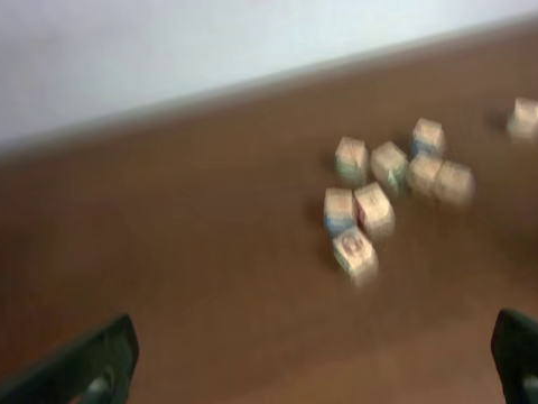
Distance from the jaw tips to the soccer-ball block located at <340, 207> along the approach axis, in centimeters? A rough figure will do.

29 centimetres

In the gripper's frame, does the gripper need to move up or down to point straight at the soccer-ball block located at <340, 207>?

Down

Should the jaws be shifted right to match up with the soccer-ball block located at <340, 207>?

Yes

